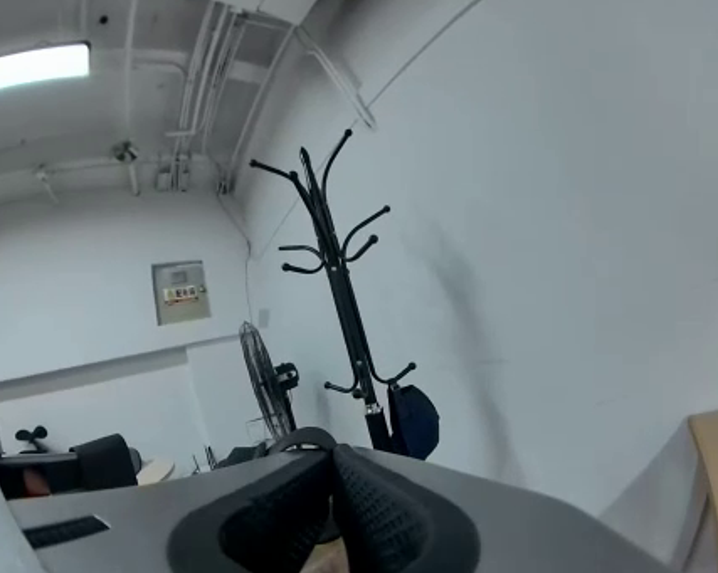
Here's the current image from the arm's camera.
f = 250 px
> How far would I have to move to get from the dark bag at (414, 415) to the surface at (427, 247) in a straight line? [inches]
24.3 inches
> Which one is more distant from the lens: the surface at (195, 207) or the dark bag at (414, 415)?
The surface at (195, 207)
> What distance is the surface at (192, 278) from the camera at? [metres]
2.116 metres
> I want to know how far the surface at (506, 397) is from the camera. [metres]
0.739 metres
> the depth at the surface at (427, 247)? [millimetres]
966 millimetres
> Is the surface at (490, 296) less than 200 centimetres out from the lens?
Yep
